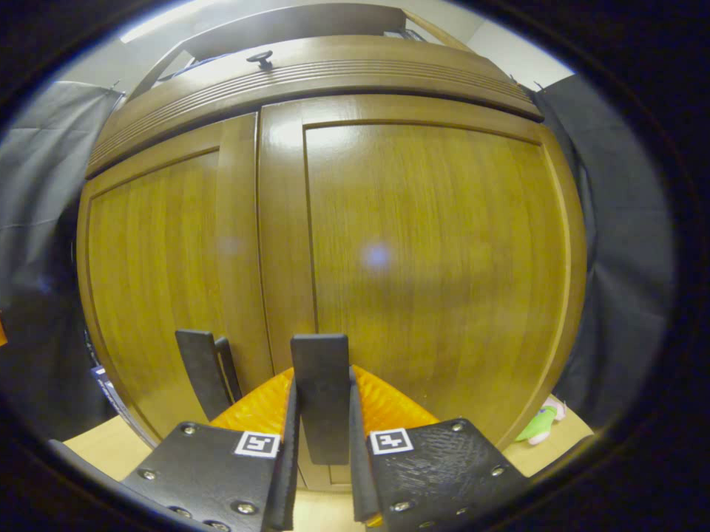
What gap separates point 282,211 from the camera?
0.143 meters

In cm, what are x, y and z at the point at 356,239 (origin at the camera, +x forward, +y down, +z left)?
(14.4, -1.9, -0.1)

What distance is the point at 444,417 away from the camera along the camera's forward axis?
0.503 feet

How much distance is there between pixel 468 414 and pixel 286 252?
0.704 ft

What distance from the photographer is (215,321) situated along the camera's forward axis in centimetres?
15.1

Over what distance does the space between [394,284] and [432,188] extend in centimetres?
7.4

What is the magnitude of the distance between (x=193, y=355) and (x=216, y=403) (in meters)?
0.048

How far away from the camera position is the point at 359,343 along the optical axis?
0.148 metres

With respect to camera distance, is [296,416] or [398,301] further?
[398,301]

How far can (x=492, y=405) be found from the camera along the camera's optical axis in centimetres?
15.2

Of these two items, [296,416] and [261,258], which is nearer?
[296,416]

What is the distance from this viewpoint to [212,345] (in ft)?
0.397

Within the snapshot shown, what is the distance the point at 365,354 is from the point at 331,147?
0.524ft

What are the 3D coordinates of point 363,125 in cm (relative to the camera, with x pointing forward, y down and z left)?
(14.0, -11.1, -1.0)

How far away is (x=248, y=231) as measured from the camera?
0.144 m

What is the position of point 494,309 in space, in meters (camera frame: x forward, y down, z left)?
(0.145, 0.033, -0.100)

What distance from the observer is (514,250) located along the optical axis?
0.468 feet

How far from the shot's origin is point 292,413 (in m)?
0.082

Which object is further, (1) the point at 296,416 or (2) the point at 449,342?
(2) the point at 449,342

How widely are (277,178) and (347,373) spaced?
14.2 centimetres

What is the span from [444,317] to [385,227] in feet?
0.251
